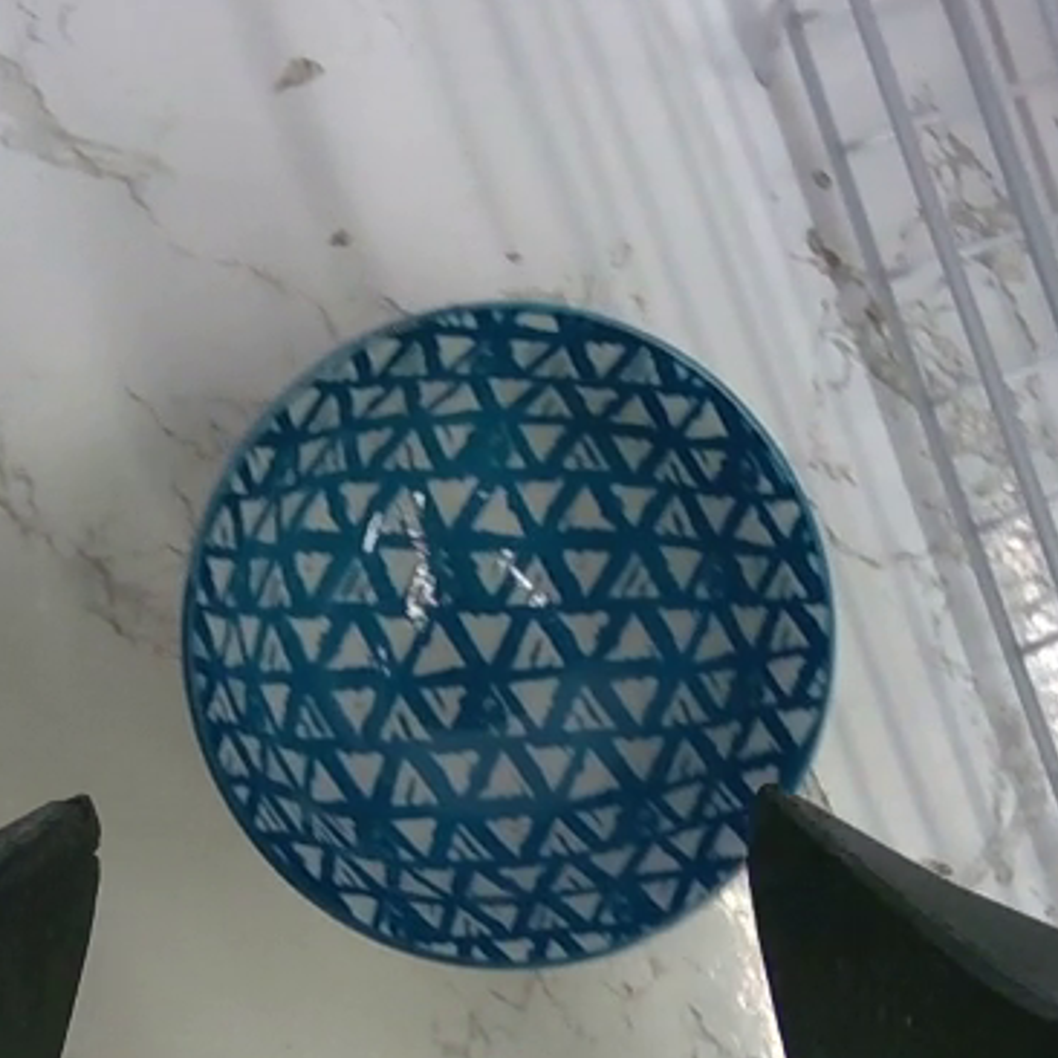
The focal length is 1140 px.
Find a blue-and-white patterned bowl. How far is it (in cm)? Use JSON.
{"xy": [507, 620], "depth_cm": 24.7}
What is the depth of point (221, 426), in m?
0.248
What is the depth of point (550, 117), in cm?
26.1
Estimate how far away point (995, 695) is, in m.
0.277
